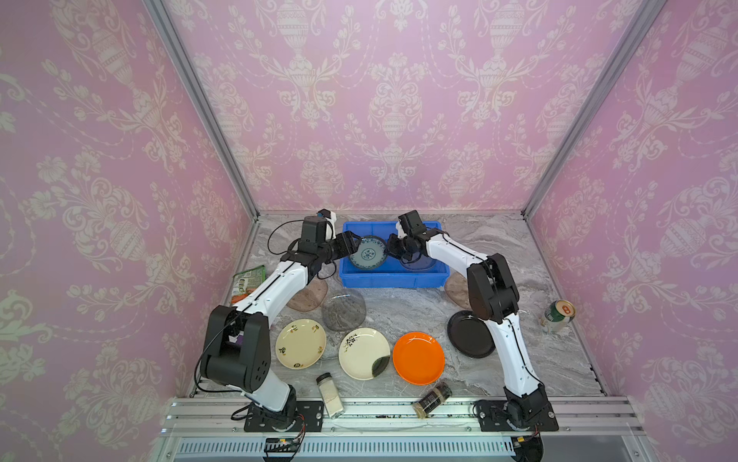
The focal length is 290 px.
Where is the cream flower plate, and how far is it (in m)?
(303, 340), 0.869 m
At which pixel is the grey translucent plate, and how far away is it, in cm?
(344, 309), 95.6 cm
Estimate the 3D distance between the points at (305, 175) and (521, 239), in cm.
90.0
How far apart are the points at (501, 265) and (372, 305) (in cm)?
47.3
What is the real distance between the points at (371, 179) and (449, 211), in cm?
38.6
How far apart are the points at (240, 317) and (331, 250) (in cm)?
32.0
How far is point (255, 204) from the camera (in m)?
1.25
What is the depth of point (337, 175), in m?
1.13
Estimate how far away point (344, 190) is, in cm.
118.5
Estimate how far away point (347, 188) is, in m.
1.18
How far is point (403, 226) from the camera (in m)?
0.89
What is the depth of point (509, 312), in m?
0.64
